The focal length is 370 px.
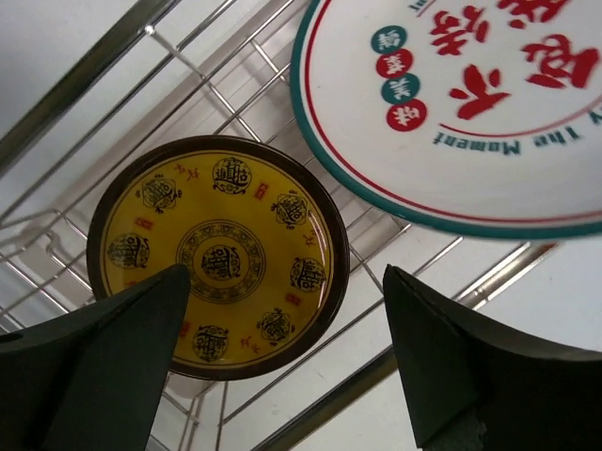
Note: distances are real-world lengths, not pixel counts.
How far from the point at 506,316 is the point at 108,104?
1.226 feet

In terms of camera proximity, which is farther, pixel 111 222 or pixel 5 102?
pixel 5 102

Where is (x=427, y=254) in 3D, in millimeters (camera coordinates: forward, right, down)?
(312, 107, 20)

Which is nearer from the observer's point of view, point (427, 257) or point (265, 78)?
point (265, 78)

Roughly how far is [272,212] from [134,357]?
0.431 feet

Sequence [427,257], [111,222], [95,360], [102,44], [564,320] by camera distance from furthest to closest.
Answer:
[564,320] → [427,257] → [111,222] → [102,44] → [95,360]

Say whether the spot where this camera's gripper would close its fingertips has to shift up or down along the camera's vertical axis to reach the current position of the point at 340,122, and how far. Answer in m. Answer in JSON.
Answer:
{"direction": "up", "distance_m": 0.066}

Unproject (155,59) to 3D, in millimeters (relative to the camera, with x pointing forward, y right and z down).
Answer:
(256, -102, -120)

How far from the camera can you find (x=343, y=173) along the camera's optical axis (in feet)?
0.498

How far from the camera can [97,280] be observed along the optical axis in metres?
0.219

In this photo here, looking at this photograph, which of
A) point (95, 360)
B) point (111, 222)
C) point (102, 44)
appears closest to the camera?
point (95, 360)

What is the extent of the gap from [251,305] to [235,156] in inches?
3.69

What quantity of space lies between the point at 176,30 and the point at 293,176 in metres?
0.140

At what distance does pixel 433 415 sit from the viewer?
9.5 cm

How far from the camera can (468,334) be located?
7.9cm

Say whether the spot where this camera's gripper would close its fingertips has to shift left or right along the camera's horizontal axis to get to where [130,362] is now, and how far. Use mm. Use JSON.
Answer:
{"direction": "left", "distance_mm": 40}

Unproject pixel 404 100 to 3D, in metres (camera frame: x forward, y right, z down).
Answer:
(0.167, 0.047, -0.060)

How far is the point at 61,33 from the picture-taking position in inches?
9.71

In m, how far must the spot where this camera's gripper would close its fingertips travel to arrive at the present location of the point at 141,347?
0.062

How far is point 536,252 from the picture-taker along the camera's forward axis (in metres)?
0.157

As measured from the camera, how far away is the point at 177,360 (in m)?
0.235

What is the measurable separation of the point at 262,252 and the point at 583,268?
0.296m

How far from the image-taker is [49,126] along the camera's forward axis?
0.435 feet

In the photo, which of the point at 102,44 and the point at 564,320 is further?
the point at 564,320

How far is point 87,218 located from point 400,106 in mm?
243

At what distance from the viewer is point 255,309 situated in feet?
0.770

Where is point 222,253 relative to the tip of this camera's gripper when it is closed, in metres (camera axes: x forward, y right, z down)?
(0.075, -0.042, -0.003)
